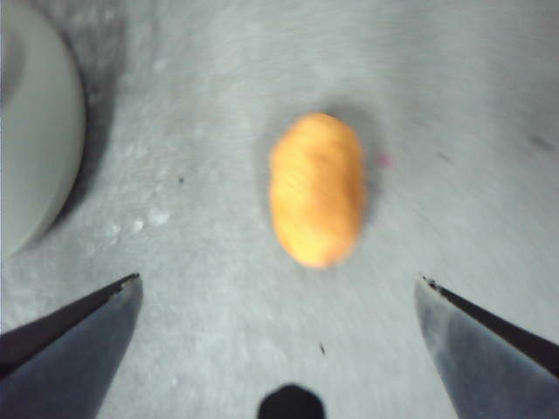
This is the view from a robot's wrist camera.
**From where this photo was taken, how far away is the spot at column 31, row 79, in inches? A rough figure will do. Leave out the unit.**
11

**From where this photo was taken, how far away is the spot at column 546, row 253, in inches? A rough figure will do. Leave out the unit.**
9

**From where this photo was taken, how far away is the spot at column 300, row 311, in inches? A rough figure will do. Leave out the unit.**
11

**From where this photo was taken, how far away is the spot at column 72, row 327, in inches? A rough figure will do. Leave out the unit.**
4

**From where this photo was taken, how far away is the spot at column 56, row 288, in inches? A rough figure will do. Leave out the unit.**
14

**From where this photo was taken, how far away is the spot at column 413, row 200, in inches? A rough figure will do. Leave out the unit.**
10

